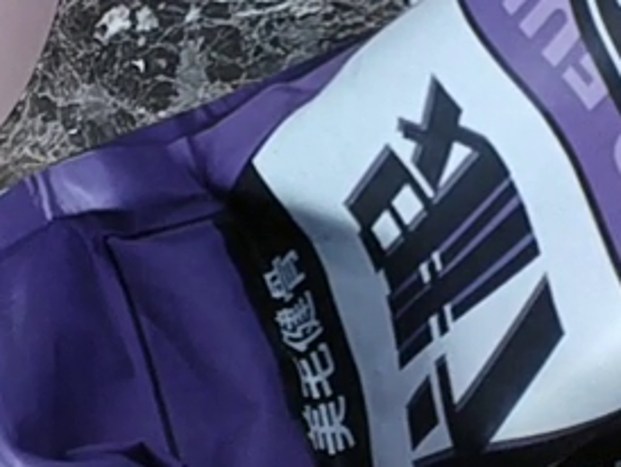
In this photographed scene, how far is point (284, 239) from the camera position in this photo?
113 mm

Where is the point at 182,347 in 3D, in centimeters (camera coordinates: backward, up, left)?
(-10.1, -1.5, 1.7)

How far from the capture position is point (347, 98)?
10.5 cm

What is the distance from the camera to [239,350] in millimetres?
105

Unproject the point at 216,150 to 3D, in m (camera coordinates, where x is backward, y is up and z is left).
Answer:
(-0.121, 0.013, 0.015)

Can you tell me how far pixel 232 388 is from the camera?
10.0 cm

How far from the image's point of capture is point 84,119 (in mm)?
263

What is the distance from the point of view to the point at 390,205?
10.3cm

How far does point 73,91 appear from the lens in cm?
26.8

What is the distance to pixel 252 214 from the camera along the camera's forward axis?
117 mm

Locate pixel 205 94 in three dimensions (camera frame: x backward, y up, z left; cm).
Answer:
(-24.0, 4.4, 3.3)

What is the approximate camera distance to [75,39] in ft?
0.889
